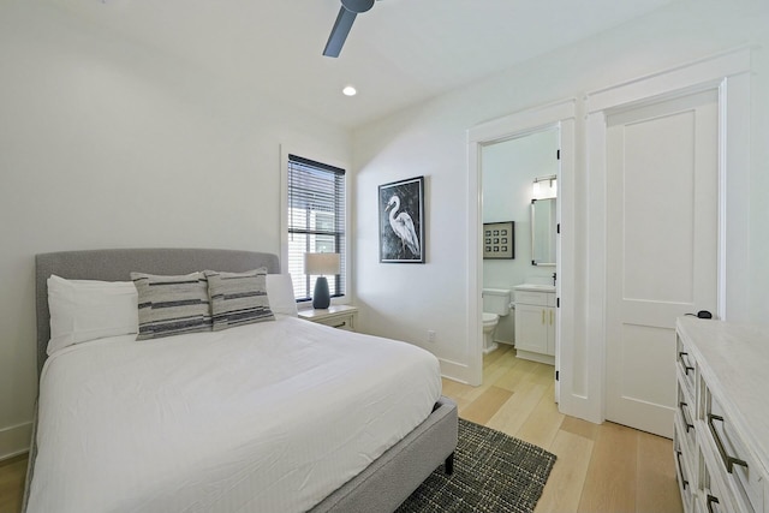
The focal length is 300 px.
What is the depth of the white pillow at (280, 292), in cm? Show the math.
Edge pixels: (276, 273), (285, 315)
Actual size ≈ 36.9 cm
Apparent size = √((285 − 276)² + (315 − 273)²) = 43 px
Depth = focal length × actual size / apparent size = 300 × 36.9 / 43 = 257.4 cm
